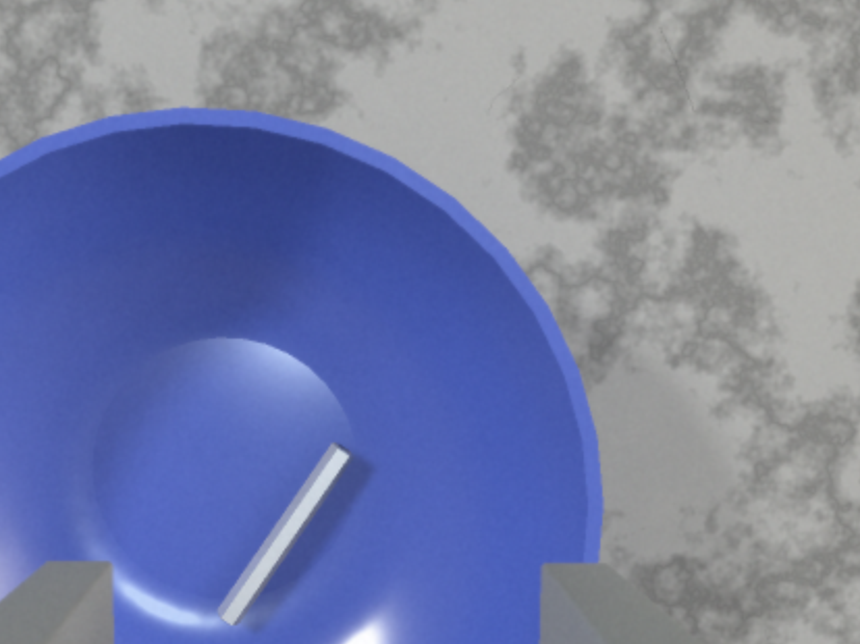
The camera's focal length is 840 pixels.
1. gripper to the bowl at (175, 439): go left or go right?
left
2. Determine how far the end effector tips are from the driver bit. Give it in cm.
7.8 centimeters
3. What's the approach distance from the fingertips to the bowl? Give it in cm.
8.2 centimeters
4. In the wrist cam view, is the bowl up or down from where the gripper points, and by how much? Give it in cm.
up by 1.3 centimeters
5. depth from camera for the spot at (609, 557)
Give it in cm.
20.9 centimeters
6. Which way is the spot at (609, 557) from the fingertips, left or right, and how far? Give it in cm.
right by 7.1 centimeters
